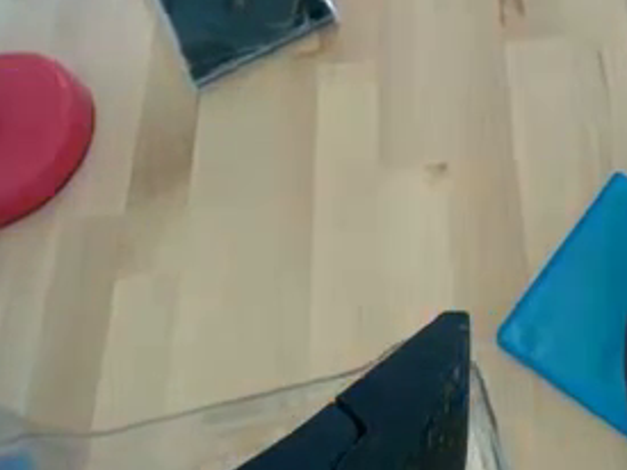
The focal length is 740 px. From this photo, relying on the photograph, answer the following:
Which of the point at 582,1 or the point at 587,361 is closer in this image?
the point at 587,361

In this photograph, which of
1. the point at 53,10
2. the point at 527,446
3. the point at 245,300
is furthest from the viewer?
the point at 53,10

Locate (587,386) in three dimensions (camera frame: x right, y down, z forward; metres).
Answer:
(0.155, 0.087, 0.402)

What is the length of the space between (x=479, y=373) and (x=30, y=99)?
396 millimetres

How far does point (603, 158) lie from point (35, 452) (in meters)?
0.41

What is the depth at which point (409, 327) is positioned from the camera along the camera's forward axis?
45.9 cm

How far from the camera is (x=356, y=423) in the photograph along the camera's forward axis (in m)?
0.07

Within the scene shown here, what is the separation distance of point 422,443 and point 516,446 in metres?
0.37

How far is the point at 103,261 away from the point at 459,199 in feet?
0.82

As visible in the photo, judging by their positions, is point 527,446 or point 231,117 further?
point 231,117

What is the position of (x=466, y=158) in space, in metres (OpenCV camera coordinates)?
(0.105, -0.052, 0.497)

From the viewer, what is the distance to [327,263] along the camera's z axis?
495mm

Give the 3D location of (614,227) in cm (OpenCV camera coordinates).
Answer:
(18.7, -0.4, 43.5)

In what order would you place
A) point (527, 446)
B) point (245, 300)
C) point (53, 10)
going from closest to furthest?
point (527, 446) → point (245, 300) → point (53, 10)

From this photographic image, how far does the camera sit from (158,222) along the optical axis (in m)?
0.55

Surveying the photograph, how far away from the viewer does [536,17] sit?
529 mm

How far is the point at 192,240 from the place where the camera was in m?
0.53

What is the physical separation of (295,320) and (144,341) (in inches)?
3.98

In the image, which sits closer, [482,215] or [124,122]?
[482,215]

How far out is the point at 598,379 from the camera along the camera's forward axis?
401 millimetres

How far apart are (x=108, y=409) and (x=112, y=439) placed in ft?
0.07

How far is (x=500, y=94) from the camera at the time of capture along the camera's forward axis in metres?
0.51

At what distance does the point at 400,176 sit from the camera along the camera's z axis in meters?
0.51
